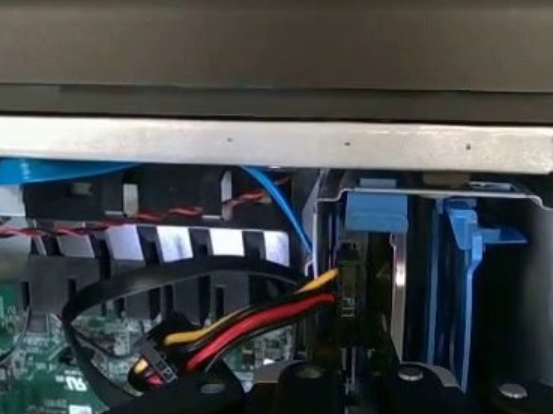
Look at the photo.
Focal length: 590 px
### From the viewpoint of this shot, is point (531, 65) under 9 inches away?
Yes

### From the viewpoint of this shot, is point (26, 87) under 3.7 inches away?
No

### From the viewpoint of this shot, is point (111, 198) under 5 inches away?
No

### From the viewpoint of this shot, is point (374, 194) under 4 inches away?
No

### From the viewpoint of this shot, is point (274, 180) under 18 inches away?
Yes

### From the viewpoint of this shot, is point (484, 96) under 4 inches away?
No

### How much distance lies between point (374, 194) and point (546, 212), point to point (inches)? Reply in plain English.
Going straight from point (374, 194) to point (546, 212) covers 2.3 inches.

